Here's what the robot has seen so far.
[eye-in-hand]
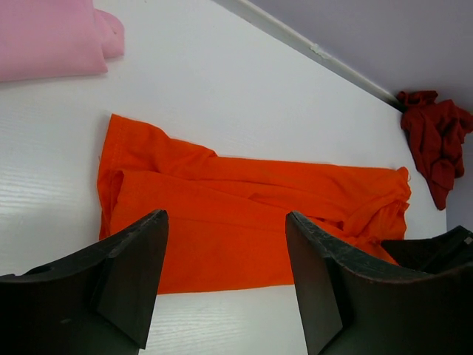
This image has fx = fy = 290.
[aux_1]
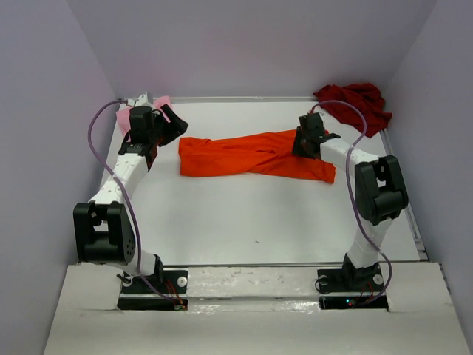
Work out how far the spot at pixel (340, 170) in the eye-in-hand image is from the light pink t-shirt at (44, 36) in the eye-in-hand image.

430 millimetres

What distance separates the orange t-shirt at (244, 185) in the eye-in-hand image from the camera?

371 millimetres

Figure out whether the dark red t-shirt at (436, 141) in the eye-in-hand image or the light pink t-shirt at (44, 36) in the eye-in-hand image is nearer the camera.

the light pink t-shirt

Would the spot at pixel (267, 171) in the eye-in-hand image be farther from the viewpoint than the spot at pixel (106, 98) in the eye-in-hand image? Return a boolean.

true

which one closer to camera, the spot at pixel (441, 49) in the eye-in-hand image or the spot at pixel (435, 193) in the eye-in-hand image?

the spot at pixel (441, 49) in the eye-in-hand image

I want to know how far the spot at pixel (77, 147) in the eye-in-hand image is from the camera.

278 millimetres

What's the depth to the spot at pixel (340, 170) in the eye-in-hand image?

488 millimetres

